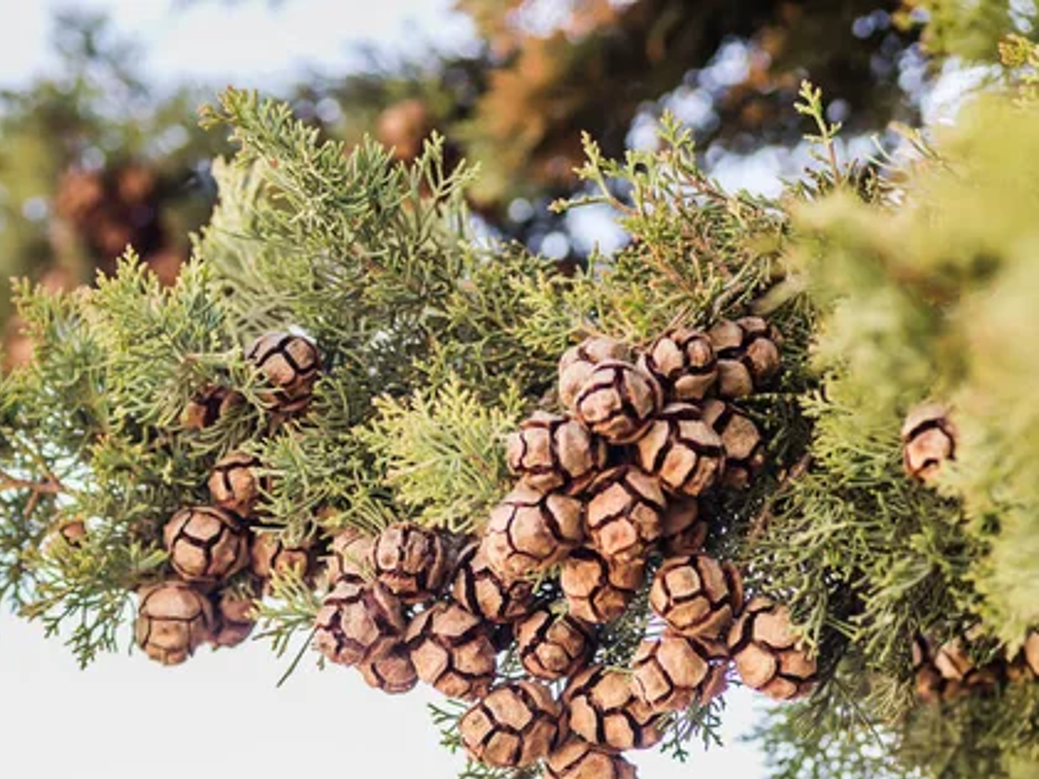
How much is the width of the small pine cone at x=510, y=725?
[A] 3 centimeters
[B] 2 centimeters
A
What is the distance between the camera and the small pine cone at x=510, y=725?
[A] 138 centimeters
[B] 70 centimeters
B
